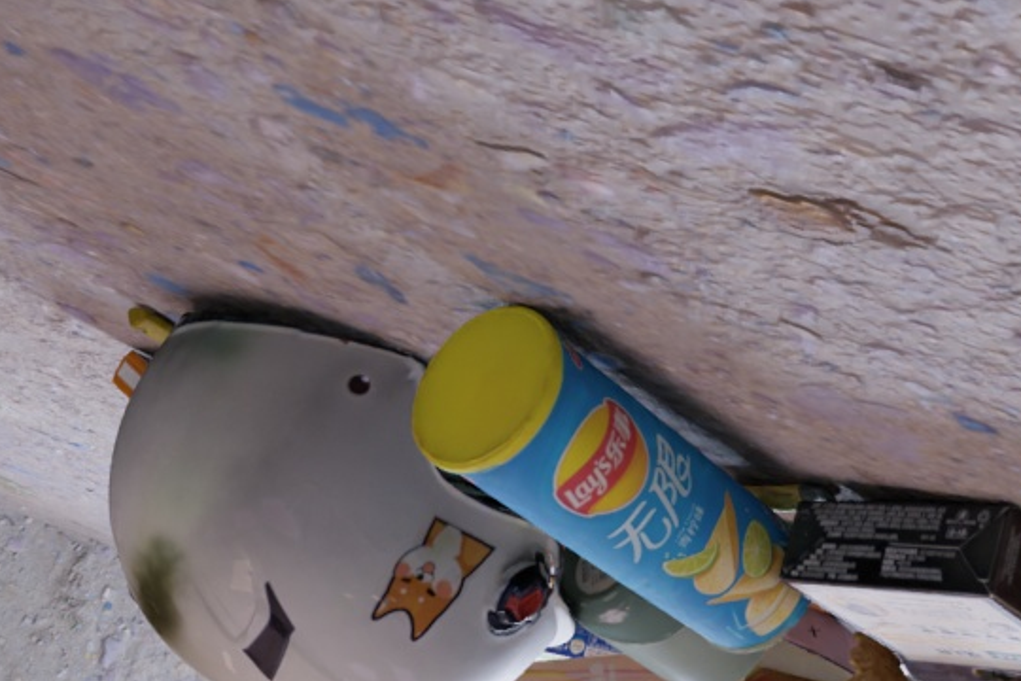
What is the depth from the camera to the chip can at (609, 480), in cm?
74.8
